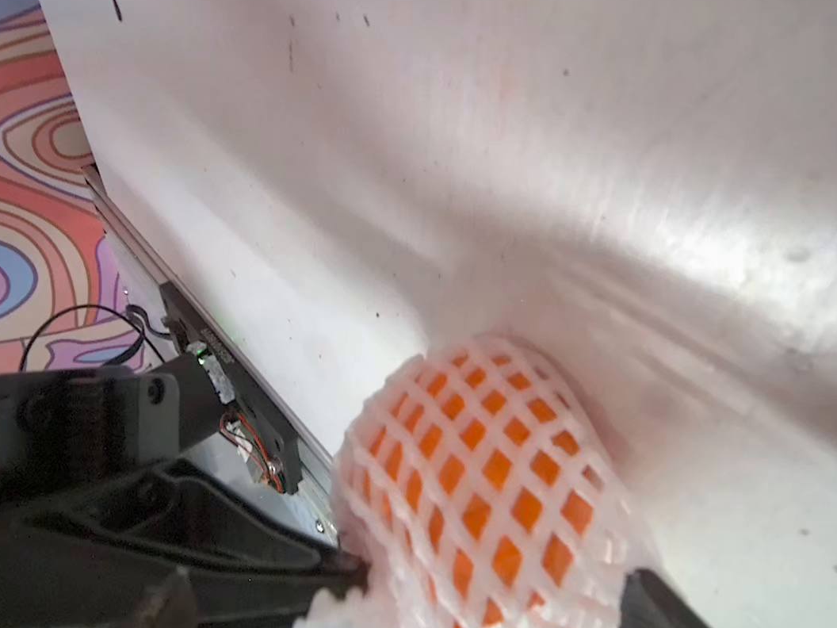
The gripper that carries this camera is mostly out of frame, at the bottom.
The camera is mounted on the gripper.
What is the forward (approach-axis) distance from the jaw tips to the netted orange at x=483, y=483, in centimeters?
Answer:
2.8 cm
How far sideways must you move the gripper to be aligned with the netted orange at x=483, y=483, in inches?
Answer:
0.6 in right
